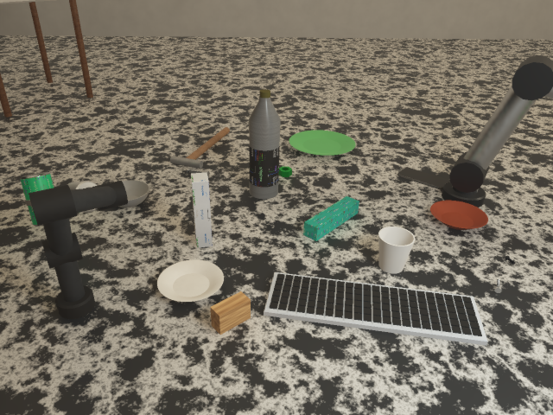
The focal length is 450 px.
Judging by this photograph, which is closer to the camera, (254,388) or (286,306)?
(254,388)

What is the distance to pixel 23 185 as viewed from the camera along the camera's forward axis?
3.496 ft

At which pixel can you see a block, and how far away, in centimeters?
[230, 312], 86.7 centimeters

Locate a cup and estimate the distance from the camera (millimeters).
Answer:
[393, 253], 1016 millimeters

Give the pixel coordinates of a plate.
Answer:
(190, 280)

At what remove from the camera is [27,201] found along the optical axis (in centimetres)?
105.9

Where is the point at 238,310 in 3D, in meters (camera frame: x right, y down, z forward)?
(-0.075, 0.201, 0.881)

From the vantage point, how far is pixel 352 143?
1697 millimetres

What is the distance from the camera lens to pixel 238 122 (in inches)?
75.46

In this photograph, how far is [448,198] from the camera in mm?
1340

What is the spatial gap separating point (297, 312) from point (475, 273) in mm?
452

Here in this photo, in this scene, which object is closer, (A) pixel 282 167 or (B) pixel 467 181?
(B) pixel 467 181

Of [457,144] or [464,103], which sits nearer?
[457,144]

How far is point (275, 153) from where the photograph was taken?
128.6 centimetres

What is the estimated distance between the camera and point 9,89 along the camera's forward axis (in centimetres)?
224.7

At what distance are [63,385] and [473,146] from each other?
1.148 m

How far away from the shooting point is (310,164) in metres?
1.565

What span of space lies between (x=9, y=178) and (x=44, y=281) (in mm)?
590

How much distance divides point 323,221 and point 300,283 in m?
0.229

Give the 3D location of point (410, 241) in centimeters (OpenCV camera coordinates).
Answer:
(31.0, 7.9, 104.4)
